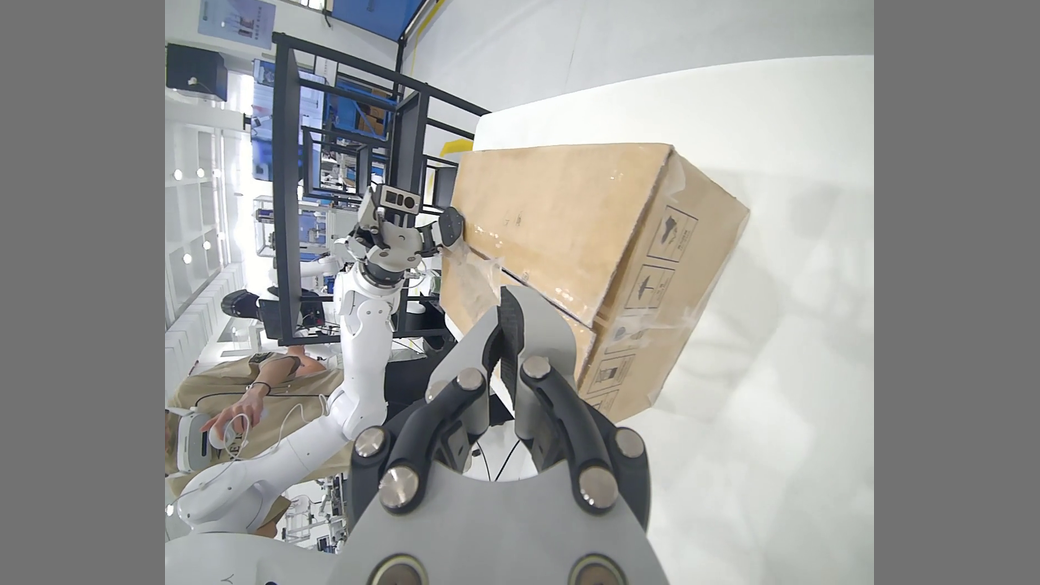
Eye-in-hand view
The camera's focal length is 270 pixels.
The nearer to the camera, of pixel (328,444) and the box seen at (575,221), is the box seen at (575,221).
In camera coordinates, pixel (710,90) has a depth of 254 millimeters.
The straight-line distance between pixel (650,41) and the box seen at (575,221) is 1145 millimeters.
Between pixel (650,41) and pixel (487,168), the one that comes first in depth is pixel (487,168).
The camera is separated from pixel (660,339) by 253 millimeters.
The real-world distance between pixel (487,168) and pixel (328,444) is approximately 619 millimeters.
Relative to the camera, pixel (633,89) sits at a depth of 324 millimeters.
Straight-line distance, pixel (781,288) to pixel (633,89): 290 millimeters.
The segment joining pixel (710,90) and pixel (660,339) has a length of 266 millimeters.
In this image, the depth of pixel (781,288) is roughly 218 millimeters.
